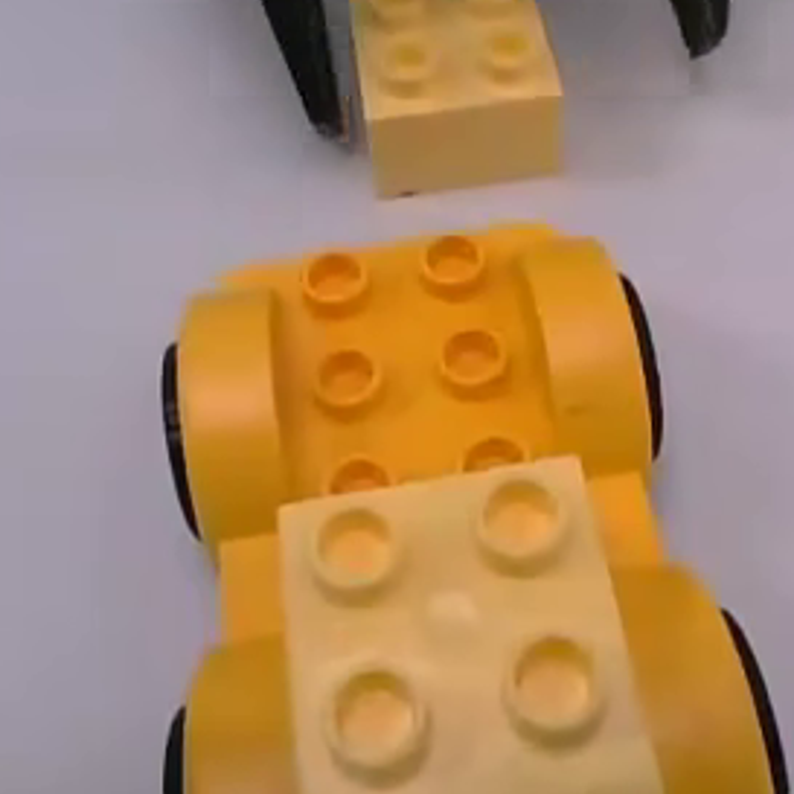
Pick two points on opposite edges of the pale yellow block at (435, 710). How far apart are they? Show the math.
True span ≈ 3.1 cm
Endpoints: (295, 721), (634, 695)
Span in the image = √((634 − 295)² + (721 − 695)²) = 340 px
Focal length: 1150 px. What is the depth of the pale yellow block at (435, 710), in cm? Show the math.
Distance = focal length × true span / span in the image = 1150 × 3.1 / 340 = 10.5 cm
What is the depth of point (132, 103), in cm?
20.9
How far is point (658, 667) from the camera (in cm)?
11.0
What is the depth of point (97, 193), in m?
0.195
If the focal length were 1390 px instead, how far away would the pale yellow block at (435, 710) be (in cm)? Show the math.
Distance = focal length × true span / span in the image = 1390 × 3.1 / 340 = 12.7 cm
